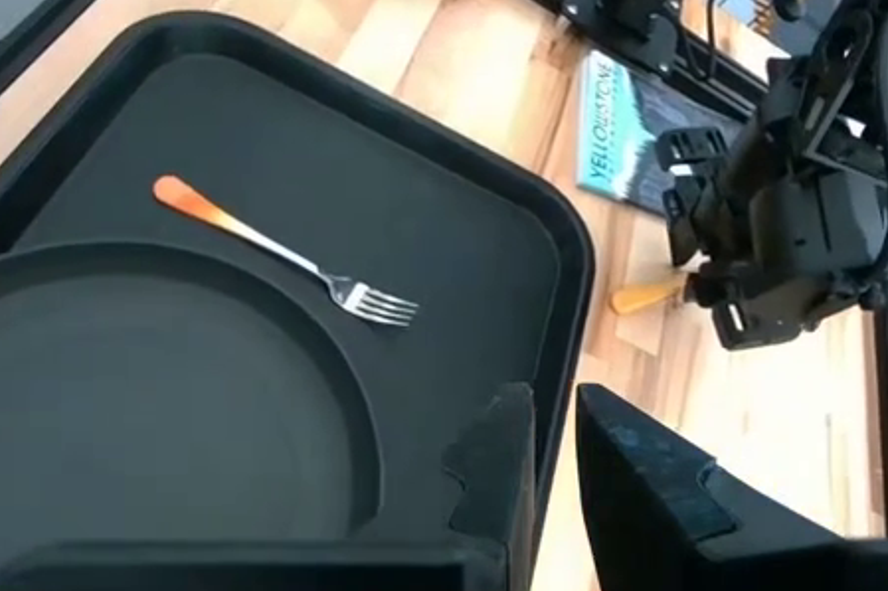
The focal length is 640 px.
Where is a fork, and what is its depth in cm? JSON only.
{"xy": [374, 305], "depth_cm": 42.0}
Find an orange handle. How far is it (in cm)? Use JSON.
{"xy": [633, 299], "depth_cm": 52.1}
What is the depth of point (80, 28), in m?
0.411
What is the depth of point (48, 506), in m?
0.303
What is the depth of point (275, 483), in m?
0.351
